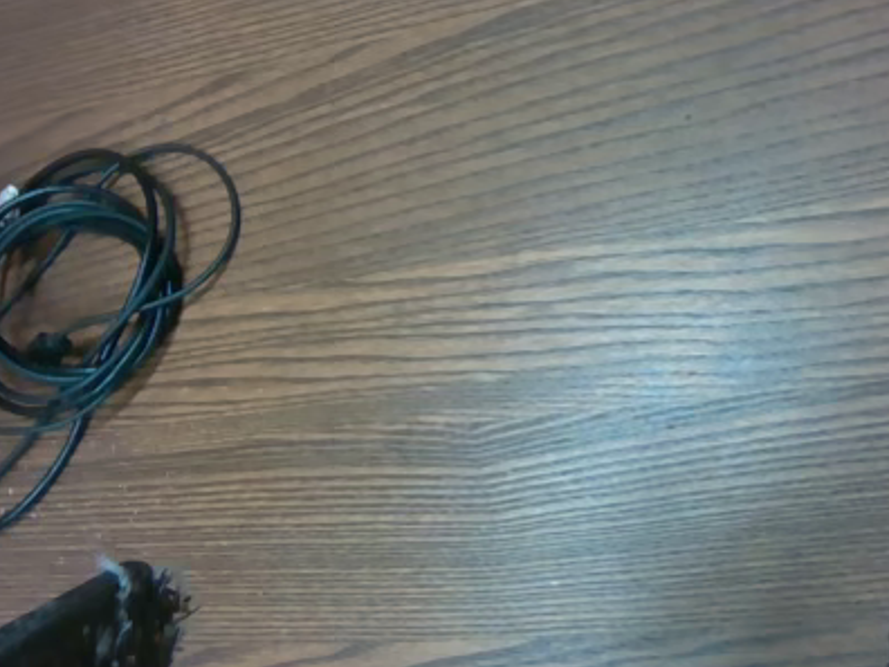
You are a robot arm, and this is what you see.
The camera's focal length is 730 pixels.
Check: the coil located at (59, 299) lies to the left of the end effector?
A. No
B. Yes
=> B. Yes
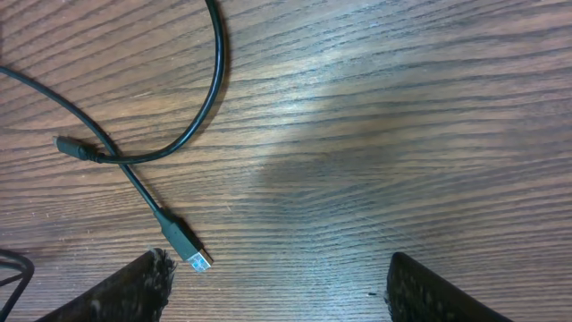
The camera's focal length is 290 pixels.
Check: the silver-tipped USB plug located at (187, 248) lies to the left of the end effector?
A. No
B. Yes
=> B. Yes
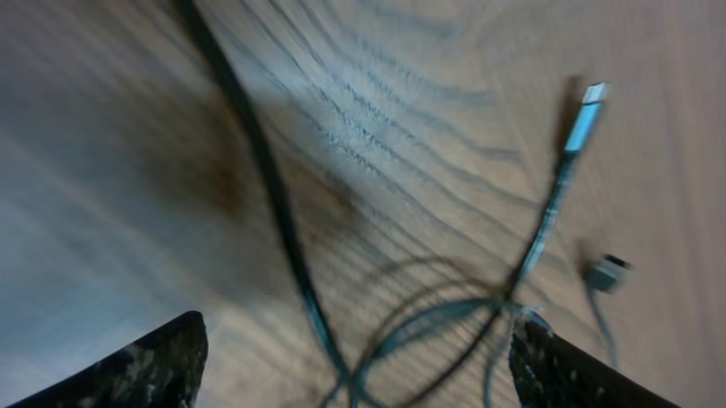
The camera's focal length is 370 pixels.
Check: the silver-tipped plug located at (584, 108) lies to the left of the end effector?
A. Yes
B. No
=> B. No
